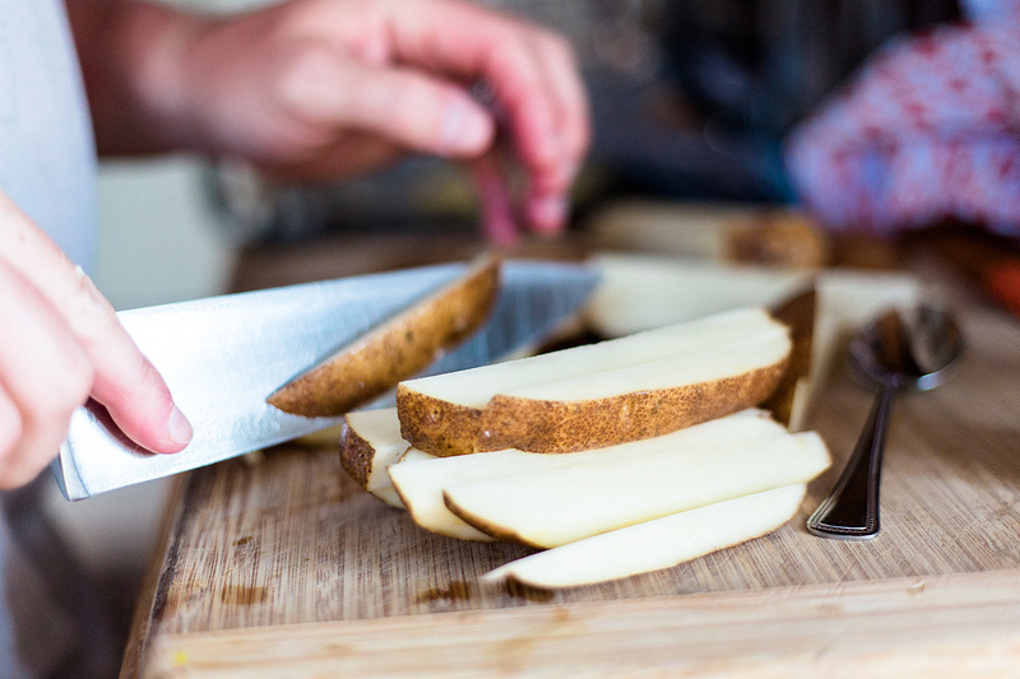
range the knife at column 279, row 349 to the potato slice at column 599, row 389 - 0.100 m
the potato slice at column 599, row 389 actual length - 0.112 m
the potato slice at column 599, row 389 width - 0.028 m
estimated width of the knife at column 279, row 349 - 0.044 m
